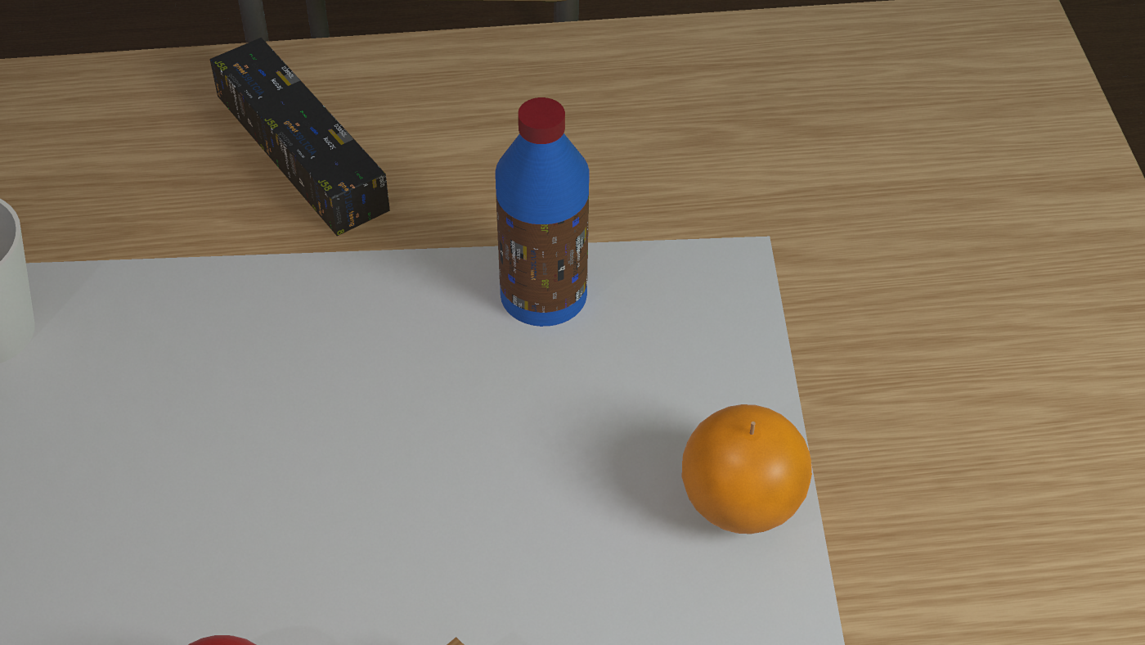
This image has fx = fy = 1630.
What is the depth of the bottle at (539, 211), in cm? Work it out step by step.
Actual span ≈ 6.1 cm
Edge pixels: (496, 211), (588, 211)
Span in the image = 588 − 496 = 92 px
Depth = focal length × actual span ÷ span in the image = 1630 × 6.1 ÷ 92 = 108.1 cm
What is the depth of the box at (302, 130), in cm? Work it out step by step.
Actual span ≈ 5.6 cm
Edge pixels: (271, 158), (327, 110)
Span in the image = √((327 − 271)² + (158 − 110)²) = 74 px
Depth = focal length × actual span ÷ span in the image = 1630 × 5.6 ÷ 74 = 123.4 cm
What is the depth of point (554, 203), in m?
1.060
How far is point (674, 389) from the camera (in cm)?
111.5
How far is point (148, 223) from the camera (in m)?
1.215
